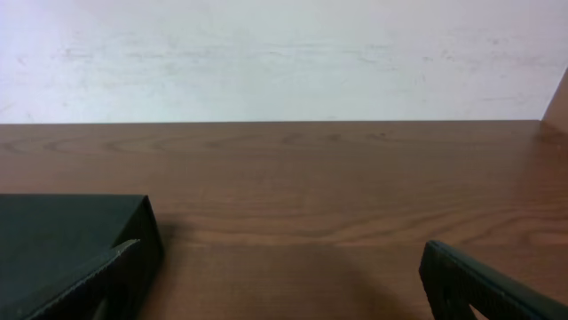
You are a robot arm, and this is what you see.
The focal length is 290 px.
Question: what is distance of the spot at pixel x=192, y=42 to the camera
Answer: About 531 millimetres

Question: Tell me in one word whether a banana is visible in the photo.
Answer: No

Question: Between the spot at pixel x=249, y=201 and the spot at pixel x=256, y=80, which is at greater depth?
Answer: The spot at pixel x=256, y=80

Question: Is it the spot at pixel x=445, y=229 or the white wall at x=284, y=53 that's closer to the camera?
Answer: The spot at pixel x=445, y=229

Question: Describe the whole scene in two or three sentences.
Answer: A brown wood-grain surface fills most of the view, with a whitish wall behind it. A dark, flat-topped object sits at the left, and black gripper parts reach in near the bottom corners. Most of the wooden surface is bare.

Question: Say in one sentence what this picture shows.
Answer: A brown wooden surface runs back to a pale wall, with a dark, flat-topped object at the left and dark gripper parts at the lower edge.

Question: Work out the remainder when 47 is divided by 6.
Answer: 5

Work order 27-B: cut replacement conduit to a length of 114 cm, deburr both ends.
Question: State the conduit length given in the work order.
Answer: 114 cm

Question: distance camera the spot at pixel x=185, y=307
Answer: About 261 millimetres

